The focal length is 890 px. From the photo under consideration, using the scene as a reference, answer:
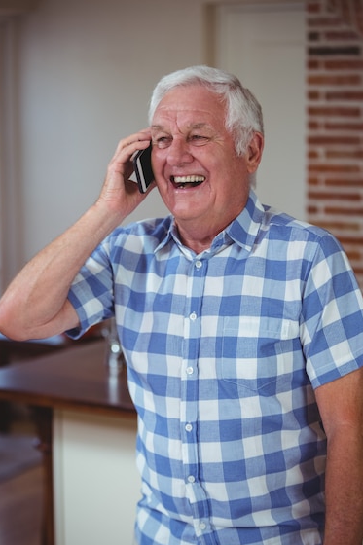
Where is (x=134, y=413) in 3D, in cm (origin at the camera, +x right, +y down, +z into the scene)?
(-13, 38, 243)

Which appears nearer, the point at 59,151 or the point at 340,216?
the point at 340,216

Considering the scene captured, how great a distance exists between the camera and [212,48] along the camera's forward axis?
15.9ft

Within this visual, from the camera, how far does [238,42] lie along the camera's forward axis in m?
4.80

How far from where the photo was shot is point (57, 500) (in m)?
2.80

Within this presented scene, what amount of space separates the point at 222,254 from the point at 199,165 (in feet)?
0.56

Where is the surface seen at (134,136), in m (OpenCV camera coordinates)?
(-0.09, -0.27, 1.75)

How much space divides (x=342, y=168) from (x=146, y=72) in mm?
1324

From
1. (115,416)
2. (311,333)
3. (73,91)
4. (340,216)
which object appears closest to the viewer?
(311,333)

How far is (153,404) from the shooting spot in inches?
66.9

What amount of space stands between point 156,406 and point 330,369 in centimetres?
36

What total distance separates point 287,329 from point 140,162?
1.50ft

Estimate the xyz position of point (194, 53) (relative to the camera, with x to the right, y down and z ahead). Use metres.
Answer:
(0.07, -1.19, 4.83)

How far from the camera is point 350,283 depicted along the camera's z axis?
5.06ft

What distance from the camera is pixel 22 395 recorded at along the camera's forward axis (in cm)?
262

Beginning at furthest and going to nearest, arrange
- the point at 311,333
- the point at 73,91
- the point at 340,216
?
1. the point at 73,91
2. the point at 340,216
3. the point at 311,333

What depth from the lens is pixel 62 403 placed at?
2.55m

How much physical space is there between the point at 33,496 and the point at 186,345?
2879 millimetres

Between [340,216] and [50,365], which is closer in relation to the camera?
[50,365]

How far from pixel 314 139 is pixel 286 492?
9.87 feet

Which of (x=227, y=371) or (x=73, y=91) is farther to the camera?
(x=73, y=91)

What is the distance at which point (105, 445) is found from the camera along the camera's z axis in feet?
8.87

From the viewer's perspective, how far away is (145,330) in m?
1.72
